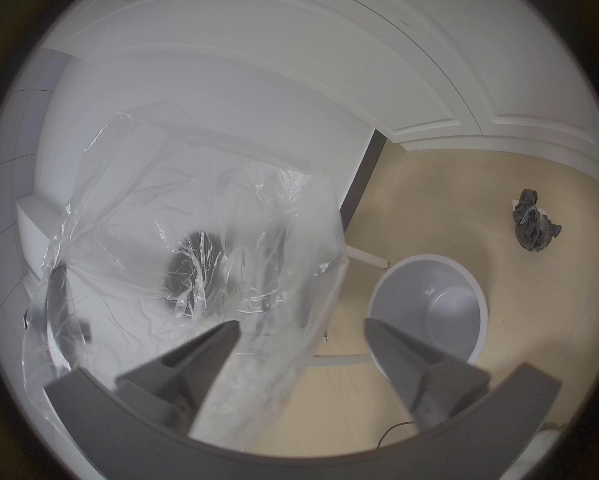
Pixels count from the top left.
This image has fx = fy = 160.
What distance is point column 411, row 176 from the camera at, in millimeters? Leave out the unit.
563
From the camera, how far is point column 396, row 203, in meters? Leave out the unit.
0.621
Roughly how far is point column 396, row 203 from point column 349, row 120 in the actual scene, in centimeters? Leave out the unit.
49.4
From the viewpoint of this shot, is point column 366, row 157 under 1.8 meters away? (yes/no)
Yes.
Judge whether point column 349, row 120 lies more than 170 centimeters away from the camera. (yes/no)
No.
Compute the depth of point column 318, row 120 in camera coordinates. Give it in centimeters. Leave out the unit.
67.2
